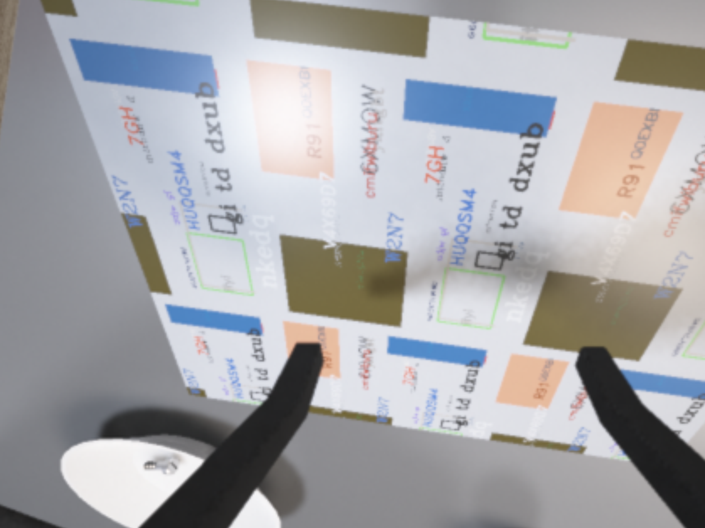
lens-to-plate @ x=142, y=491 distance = 33.3 cm.
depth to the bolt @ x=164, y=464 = 29.1 cm.
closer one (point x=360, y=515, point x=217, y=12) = Point x=217, y=12.
